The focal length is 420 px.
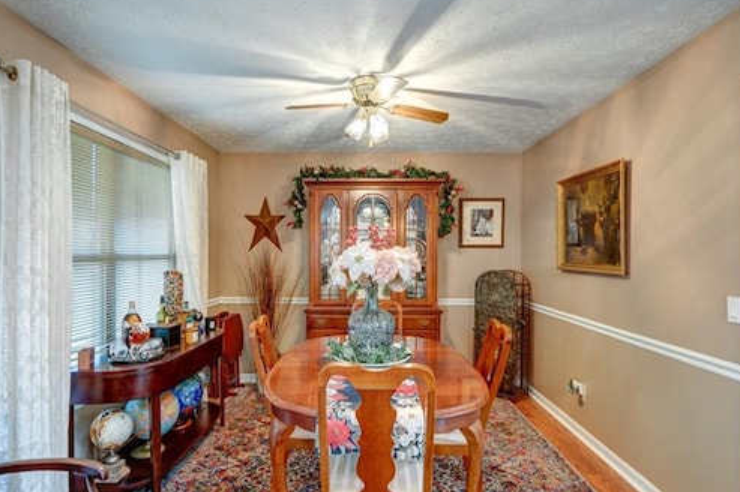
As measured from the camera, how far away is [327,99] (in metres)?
2.85

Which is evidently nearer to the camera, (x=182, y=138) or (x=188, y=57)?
(x=188, y=57)

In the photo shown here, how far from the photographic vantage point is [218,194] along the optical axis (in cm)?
432

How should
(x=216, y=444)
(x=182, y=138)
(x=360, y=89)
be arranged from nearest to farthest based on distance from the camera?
(x=360, y=89)
(x=216, y=444)
(x=182, y=138)

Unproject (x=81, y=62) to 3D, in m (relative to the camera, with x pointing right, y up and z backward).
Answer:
(-1.57, 1.00, -2.29)

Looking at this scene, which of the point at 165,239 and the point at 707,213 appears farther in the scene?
the point at 165,239

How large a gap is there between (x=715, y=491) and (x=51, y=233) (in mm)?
3238

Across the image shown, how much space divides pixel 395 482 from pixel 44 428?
5.05 feet

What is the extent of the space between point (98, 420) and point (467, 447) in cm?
200

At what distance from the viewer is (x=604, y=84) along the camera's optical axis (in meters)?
2.61

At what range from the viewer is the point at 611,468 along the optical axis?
2.67 meters

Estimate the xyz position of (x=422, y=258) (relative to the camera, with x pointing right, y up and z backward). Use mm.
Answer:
(498, -124, -4024)

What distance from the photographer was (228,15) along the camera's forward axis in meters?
1.85

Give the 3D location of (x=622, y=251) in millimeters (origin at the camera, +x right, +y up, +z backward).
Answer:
(1555, -34, -2618)

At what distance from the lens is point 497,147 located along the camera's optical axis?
13.7 ft

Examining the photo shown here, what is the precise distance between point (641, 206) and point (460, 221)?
2.02 metres

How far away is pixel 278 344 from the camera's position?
4.34 m

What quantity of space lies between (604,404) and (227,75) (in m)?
3.17

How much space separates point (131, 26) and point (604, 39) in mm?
2241

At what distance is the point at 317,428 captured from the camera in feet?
5.11

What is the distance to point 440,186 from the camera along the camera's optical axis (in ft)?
13.3

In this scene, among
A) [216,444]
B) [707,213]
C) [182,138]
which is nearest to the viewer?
[707,213]

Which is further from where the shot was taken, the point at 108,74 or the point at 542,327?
the point at 542,327
